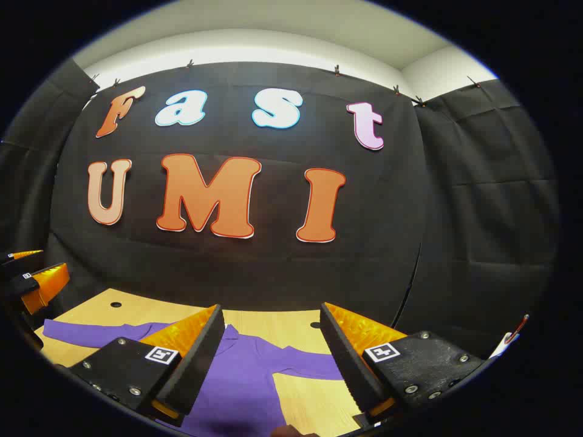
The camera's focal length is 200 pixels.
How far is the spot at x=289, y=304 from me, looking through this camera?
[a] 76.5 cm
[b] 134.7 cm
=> [a] 76.5 cm
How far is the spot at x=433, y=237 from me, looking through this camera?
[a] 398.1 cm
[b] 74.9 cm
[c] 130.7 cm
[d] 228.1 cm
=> [b] 74.9 cm
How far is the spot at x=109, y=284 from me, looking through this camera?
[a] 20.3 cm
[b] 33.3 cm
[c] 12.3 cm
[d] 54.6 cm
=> [d] 54.6 cm
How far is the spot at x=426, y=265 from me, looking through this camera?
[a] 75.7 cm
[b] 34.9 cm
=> [a] 75.7 cm
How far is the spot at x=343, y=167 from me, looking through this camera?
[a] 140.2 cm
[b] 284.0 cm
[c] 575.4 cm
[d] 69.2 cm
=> [d] 69.2 cm
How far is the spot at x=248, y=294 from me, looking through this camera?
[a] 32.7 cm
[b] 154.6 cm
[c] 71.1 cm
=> [c] 71.1 cm
